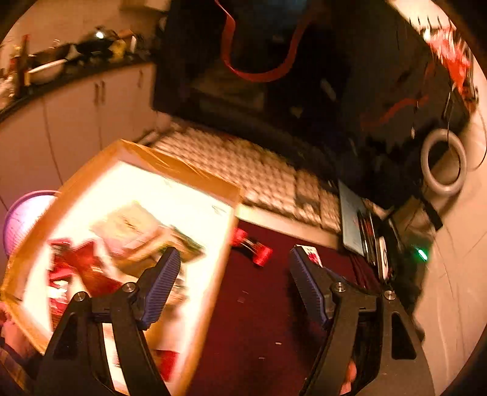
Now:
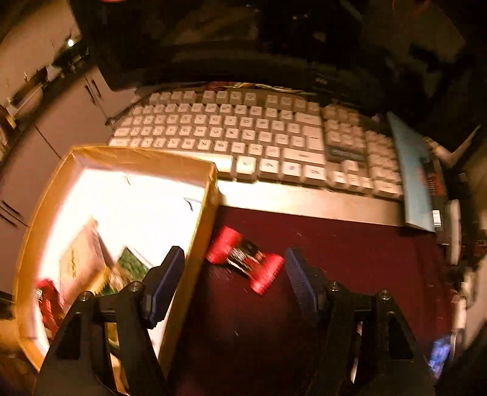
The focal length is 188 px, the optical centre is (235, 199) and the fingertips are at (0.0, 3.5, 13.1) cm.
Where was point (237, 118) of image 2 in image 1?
[246, 164]
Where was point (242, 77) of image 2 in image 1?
[245, 137]
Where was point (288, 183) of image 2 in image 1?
[272, 211]
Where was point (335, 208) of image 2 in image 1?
[298, 231]
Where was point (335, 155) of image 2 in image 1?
[301, 200]
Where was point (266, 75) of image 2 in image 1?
[262, 141]
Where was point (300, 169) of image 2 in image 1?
[281, 204]
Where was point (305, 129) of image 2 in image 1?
[285, 182]
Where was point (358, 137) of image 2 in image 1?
[316, 192]
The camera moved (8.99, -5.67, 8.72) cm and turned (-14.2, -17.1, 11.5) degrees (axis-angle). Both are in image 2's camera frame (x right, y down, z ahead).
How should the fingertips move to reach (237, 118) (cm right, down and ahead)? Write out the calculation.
Same point in image 1: (246, 164)
Lens distortion: small
Without the rotation = (246, 164) rotated by (14.2, 17.1, -11.5) degrees = (295, 100)
Disparity in x = 295 - 237 = 58 px
Pixels from centre = 295 - 235 = 60 px
Depth = (focal length × move right - pixels from centre × move ahead) / disparity = (188 × 8.99 - 60 × 8.72) / 58 = (1690.12 - 523.2) / 58 = 1166.92 / 58 = 20.1 cm
Right of the camera ≈ 0.2 cm
Down from the camera ≈ -9.3 cm
Offset = (right, down, depth) - fingertips = (0.2, -9.3, 20.1) - (0.0, 3.5, 13.1) = (0.2, -12.8, 7.0) cm
Between the fingers? no
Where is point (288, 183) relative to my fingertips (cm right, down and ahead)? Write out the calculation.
Same point in image 1: (272, 211)
Lens distortion: small
Without the rotation = (272, 211) rotated by (14.2, 17.1, -11.5) degrees = (334, 148)
Disparity in x = 334 - 288 = 46 px
Pixels from centre = 334 - 235 = 99 px
Depth = (focal length × move right - pixels from centre × move ahead) / disparity = (188 × 8.99 - 99 × 8.72) / 46 = (1690.12 - 863.28) / 46 = 826.84 / 46 = 18.0 cm
Right of the camera = (x - centre x) × depth / focal length = (288 - 235) × 18.0 / 188 = 5.1 cm
Down from the camera = (y - centre y) × depth / focal length = (183 - 199) × 18.0 / 188 = -1.5 cm
Offset = (right, down, depth) - fingertips = (5.1, -1.5, 18.0) - (0.0, 3.5, 13.1) = (5.1, -5.0, 4.9) cm
Between the fingers? no
